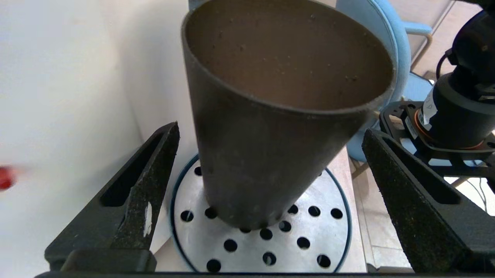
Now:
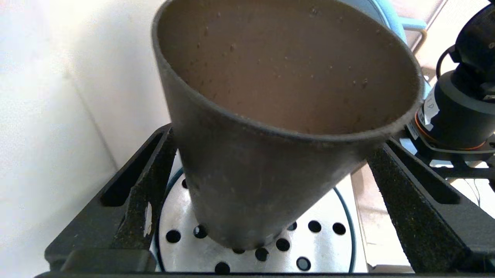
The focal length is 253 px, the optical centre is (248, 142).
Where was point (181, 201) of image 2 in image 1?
[193, 187]
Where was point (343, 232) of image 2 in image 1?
[340, 217]
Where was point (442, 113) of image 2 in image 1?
[440, 113]
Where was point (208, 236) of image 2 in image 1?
[217, 217]
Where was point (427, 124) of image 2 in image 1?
[425, 124]
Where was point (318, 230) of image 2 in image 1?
[318, 214]
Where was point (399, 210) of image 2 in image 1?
on the gripper
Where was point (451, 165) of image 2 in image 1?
[450, 164]
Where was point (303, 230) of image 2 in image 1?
[303, 214]
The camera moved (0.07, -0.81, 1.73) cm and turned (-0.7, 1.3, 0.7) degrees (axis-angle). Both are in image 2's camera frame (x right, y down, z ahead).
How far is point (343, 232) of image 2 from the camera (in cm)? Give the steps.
Match in image 1: (340, 217)
Lens distortion: small
Without the rotation = (340, 217) rotated by (0.7, -1.3, -0.7) degrees = (334, 212)
Parallax in y = 212 − 232 = -20 px
Pixels from centre = 212 − 142 = 70 px
Depth = (focal length × move down − pixels from centre × move ahead) / parallax = (253 × (-0.81) − 70 × 1.73) / (-20) = (-204.93 − 121.1) / (-20) = -326.03 / (-20) = 16.3 cm
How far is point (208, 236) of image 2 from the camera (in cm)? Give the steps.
Match in image 1: (217, 217)
Lens distortion: small
Without the rotation = (217, 217) rotated by (0.7, -1.3, -0.7) degrees = (212, 214)
Parallax in y = 214 − 236 = -22 px
Pixels from centre = 214 − 142 = 72 px
Depth = (focal length × move down − pixels from centre × move ahead) / parallax = (253 × (-0.81) − 72 × 1.73) / (-22) = (-204.93 − 124.56) / (-22) = -329.49 / (-22) = 15.0 cm
